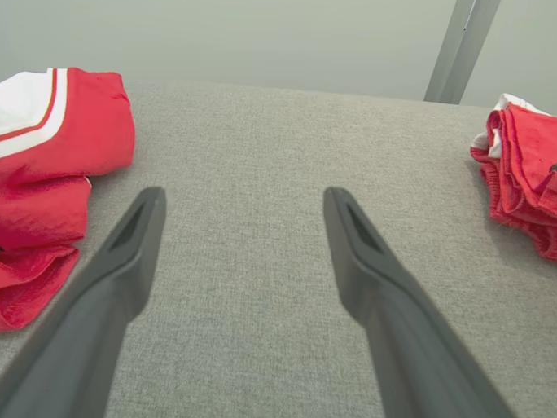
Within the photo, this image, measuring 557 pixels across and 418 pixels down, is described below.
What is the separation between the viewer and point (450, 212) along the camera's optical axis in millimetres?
310

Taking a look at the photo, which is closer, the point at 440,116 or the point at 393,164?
the point at 393,164

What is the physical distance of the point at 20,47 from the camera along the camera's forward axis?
711 mm

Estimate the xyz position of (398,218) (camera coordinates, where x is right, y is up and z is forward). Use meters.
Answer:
(0.084, -0.006, 0.297)

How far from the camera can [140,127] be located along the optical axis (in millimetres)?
363

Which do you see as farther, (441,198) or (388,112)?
(388,112)

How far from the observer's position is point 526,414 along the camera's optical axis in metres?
0.211

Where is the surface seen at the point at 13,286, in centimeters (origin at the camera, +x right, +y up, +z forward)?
(-14.5, -4.3, 20.3)

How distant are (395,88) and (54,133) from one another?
68.4 cm

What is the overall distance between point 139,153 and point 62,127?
74 mm

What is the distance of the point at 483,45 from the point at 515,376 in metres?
0.696

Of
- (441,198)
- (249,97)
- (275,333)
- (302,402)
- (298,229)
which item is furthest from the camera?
(249,97)

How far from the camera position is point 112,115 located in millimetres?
295

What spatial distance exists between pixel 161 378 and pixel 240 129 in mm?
242

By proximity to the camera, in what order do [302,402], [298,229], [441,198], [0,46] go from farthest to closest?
[0,46]
[441,198]
[298,229]
[302,402]

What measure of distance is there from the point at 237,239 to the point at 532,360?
17.5cm

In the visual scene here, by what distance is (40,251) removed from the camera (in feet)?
0.714

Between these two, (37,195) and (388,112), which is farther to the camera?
(388,112)

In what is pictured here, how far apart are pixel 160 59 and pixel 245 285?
643 mm

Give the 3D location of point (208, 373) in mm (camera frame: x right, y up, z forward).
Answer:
(-35, -82, 200)

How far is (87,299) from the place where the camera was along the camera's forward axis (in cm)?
6.9

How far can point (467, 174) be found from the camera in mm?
352

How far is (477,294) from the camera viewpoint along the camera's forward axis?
0.839 ft
